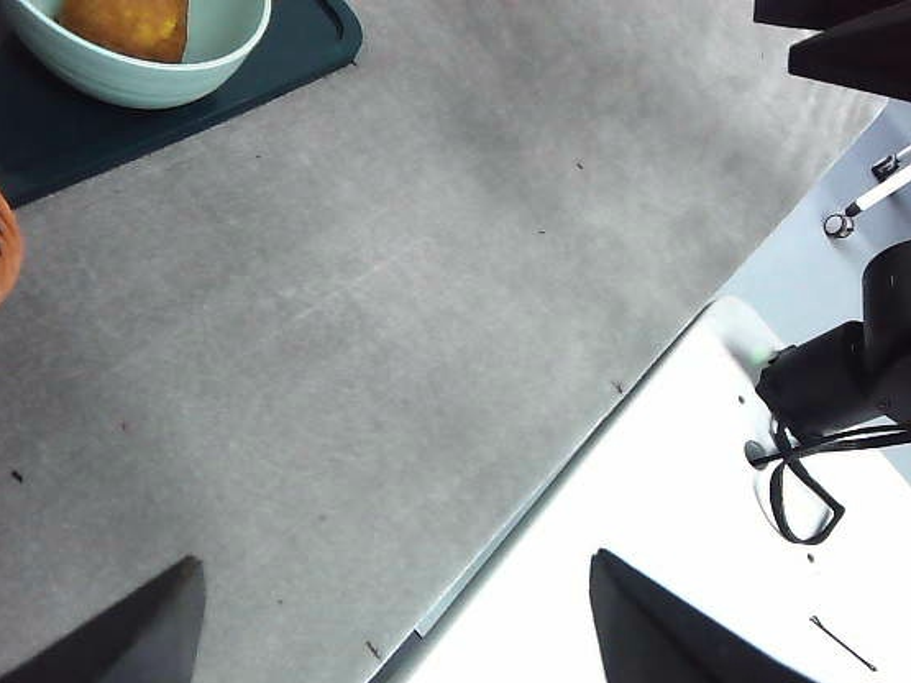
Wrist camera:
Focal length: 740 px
For alignment with the small brown oval fruit, what lateral step should the arm take? Use a full sentence.
In the left-right direction, the small brown oval fruit is displaced from the claw by 0.113 metres to the left.
Would lining up on the bowl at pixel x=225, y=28 mean heading right?
No
I'm the arm. In my wrist camera, how far is the bowl above or below where I'm pointing? Use a full sentence.
In the eye-in-hand camera, the up/down gap between the gripper's aim and the bowl is 0.110 metres up.
how much up/down does the arm need to go, in the gripper frame, to face the small brown oval fruit straight on
Use a full sentence.
In the wrist view, the vertical jog that puts the tool tip in line with the small brown oval fruit is 0.106 metres up.
Please estimate how far the bowl lies ahead of the gripper tips along its pointing axis. Use a full sentence.
The forward offset of the bowl from the gripper's fingertips along the tool axis is 0.294 metres.
How far in the gripper's pointing direction does the small brown oval fruit lie beyond the fingertips? Use a full sentence.
The fingertips would draw even with the small brown oval fruit after a forward move of 0.256 metres.
